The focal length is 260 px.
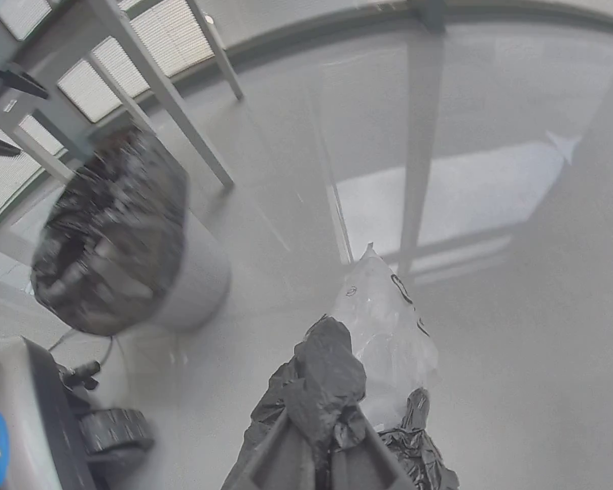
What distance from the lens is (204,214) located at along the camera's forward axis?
1.789 ft

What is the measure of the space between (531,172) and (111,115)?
143.3 cm

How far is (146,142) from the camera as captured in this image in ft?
0.895

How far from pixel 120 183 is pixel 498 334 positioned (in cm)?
48.9

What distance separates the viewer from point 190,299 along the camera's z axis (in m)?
0.352

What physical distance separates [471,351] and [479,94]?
1.874 ft

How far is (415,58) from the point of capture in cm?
62.5

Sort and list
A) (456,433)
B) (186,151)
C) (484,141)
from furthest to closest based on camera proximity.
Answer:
(186,151) → (484,141) → (456,433)

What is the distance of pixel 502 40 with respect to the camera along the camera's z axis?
0.592 metres

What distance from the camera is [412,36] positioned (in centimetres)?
69.6

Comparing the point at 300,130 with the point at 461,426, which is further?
the point at 300,130

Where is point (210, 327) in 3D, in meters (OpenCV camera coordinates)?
(-0.163, 0.137, 0.415)

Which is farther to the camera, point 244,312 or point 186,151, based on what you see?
point 186,151

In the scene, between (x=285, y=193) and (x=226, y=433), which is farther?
(x=285, y=193)

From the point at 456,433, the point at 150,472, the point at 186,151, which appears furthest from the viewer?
the point at 186,151

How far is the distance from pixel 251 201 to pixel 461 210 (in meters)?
0.389

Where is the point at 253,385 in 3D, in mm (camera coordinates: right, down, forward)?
(-79, 205, 351)

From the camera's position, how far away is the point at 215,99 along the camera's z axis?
79.8cm

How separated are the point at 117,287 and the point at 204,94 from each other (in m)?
0.890

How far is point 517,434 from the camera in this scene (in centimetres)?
22.0

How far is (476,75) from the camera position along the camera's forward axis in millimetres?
531

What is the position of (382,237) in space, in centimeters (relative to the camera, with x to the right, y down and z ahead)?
(12.0, -1.3, 40.5)

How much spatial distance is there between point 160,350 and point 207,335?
0.108 meters
